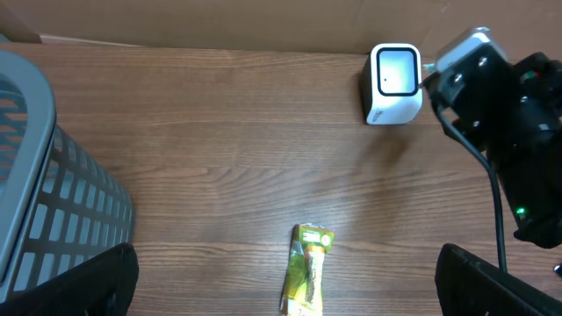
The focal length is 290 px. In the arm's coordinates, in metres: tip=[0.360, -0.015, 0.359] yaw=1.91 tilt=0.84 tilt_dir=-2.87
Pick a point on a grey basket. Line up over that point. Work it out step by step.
Grey basket: pixel (67, 213)
Where the gripper would land: (263, 269)
Offset right in the image ≈ -0.184 m
Offset up in the image ≈ 0.044 m
Image right, in the arm's axes = (cos(yaw), sin(yaw)) = (cos(1.91), sin(1.91)) = (-0.333, 0.943)
Image up, in the arm's axes = (-sin(yaw), cos(yaw)) = (-0.943, -0.333)
Move = offset right × image right + offset up × image up = -0.184 × (-0.333, 0.943) + 0.044 × (-0.943, -0.333) = (0.020, -0.188) m
Goal = tip + move = (0.360, -0.015) + (0.020, -0.188) = (0.380, -0.203) m
Length of the move = √(0.020² + (-0.188)²) = 0.189 m
Lined up to begin with (within 0.02 m)? 0.189 ≥ 0.02, so no
